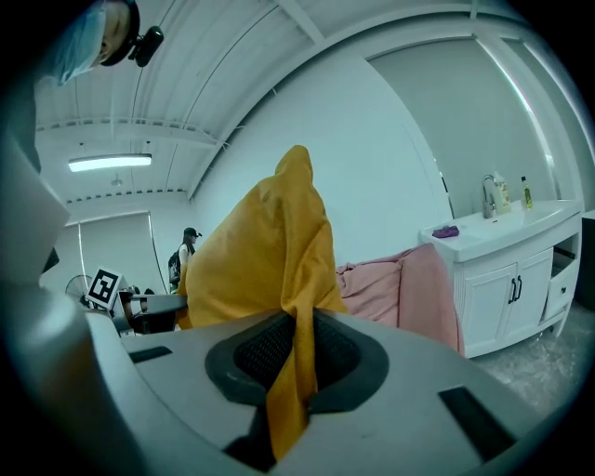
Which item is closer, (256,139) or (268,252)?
(268,252)

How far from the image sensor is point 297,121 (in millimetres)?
1162

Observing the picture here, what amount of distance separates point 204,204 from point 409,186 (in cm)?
333.9

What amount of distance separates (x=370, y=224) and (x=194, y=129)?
2579mm

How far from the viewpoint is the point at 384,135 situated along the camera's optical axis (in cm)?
79.1

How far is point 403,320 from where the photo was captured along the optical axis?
0.323 m

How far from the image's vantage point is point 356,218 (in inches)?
40.44

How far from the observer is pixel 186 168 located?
2183 millimetres

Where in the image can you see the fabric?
[293, 306]

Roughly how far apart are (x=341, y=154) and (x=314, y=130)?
1.235 feet

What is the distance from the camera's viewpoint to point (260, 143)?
147.4cm

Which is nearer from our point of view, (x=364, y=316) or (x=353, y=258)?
(x=364, y=316)

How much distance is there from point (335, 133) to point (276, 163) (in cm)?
67.6

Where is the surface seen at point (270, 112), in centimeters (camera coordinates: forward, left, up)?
(132.4, 36.1, 152.2)

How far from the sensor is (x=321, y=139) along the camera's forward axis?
3.510 ft

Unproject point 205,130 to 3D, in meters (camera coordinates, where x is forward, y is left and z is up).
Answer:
(1.559, 1.418, 1.629)

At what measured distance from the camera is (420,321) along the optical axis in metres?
0.269

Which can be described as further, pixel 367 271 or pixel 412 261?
pixel 367 271
